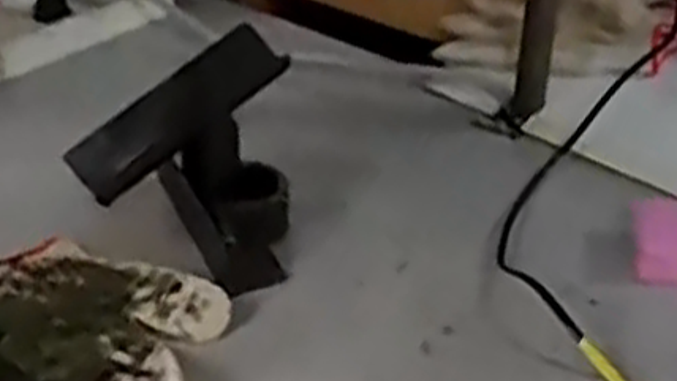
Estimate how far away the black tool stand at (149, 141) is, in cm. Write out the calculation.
Edge pixels: (239, 24), (239, 296)
Physical size ~ 16.3 cm
Size in pixels = 296 - 24 = 272 px
Focal length ~ 1110 px
Depth = focal length * physical size / size in pixels = 1110 * 16.3 / 272 = 66.5 cm
